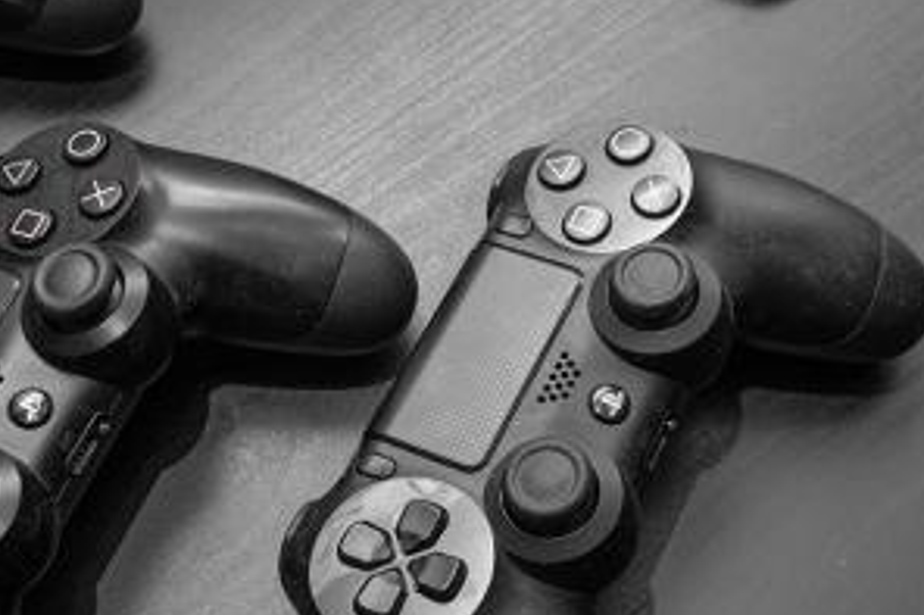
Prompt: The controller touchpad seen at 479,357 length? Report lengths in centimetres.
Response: Estimated 5.5 centimetres.

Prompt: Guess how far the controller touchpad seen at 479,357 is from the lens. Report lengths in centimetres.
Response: Close to 63.2 centimetres.

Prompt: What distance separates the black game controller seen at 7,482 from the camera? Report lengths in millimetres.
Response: 608 millimetres from the camera.

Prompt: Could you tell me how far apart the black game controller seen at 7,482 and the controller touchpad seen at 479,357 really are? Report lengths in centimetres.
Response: About 11.6 centimetres apart.

